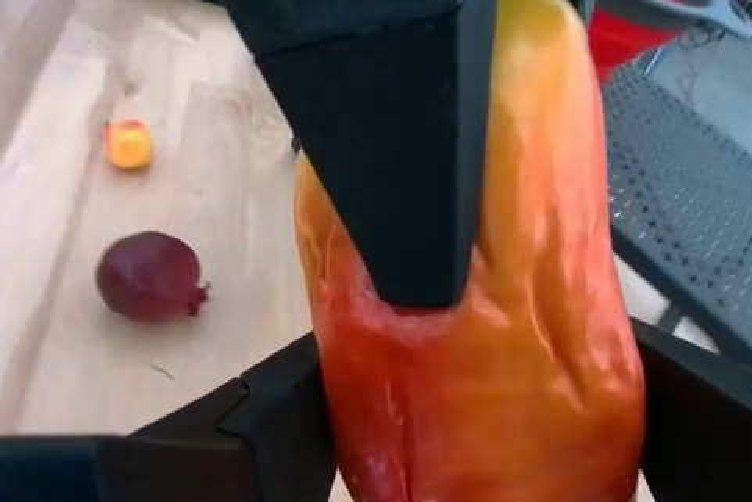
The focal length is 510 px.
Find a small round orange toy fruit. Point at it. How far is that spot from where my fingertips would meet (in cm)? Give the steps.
Where the fingertips would meet: at (476, 333), depth ≈ 10.9 cm
Small round orange toy fruit: at (128, 135), depth ≈ 32.1 cm
Forward = object depth - fingertip depth = 32.1 - 10.9 = 21.2 cm
Right of the fingertips ≈ -20.1 cm
Down from the fingertips ≈ -9.0 cm
Distance = sqrt(forward^2 + right^2 + down^2) = sqrt(21.2^2 + (-20.1)^2 + (-9.0)^2) = 30.6 cm
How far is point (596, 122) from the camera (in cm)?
7.6
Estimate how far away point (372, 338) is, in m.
0.075
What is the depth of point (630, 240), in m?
0.252
